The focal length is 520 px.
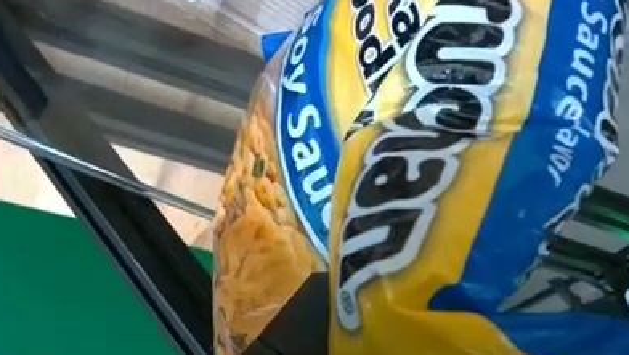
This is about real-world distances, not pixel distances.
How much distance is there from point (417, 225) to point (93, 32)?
232 millimetres

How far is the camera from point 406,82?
0.298 ft

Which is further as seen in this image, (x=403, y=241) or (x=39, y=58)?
(x=39, y=58)

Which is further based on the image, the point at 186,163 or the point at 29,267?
the point at 29,267

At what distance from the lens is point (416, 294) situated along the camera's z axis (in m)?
0.069

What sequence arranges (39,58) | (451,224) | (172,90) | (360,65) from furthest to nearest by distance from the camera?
1. (172,90)
2. (39,58)
3. (360,65)
4. (451,224)

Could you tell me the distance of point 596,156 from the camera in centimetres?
8.2

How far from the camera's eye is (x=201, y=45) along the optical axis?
0.861 feet

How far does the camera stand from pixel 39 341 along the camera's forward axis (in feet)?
3.351

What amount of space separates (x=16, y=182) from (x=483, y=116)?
351mm

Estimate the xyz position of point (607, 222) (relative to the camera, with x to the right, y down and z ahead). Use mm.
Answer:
(205, 32, 371)

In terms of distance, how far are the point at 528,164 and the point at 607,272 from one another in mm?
372

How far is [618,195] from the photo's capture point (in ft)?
1.202

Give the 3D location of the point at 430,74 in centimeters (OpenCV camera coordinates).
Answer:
(1.9, -1.7, 8.9)

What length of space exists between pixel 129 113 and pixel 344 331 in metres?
0.239

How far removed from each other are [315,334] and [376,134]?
0.035 meters

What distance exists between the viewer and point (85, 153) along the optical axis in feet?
0.603

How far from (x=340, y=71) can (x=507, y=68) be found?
32 millimetres

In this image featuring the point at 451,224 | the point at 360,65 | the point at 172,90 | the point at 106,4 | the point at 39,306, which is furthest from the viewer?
the point at 39,306

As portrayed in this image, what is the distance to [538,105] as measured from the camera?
82mm

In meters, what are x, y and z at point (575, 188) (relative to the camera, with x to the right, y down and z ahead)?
(0.039, 0.002, 0.080)

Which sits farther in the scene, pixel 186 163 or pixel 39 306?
pixel 39 306

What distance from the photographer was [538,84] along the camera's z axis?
0.083 m
